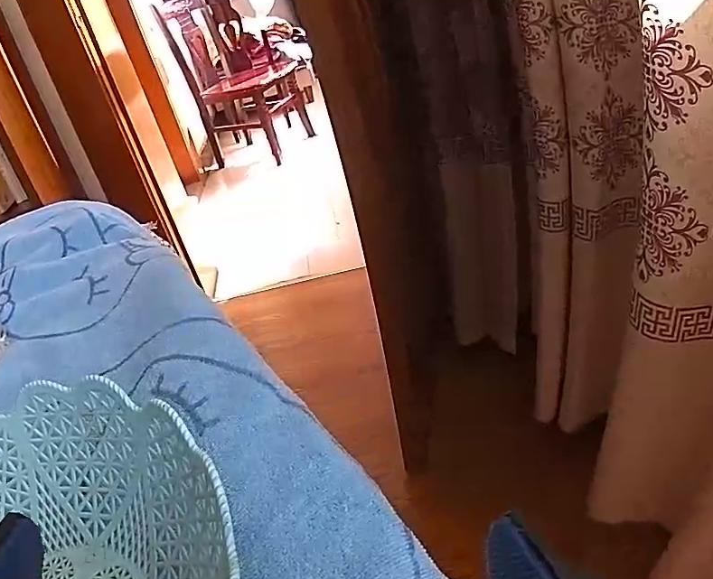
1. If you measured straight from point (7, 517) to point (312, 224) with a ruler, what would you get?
Approximately 2019 mm
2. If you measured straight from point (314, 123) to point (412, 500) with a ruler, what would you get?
Approximately 2534 mm
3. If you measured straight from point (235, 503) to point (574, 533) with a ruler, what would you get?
Approximately 822 mm
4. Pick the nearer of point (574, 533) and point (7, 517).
Point (7, 517)
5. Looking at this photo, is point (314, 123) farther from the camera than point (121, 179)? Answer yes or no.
Yes
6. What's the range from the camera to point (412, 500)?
Approximately 961 mm
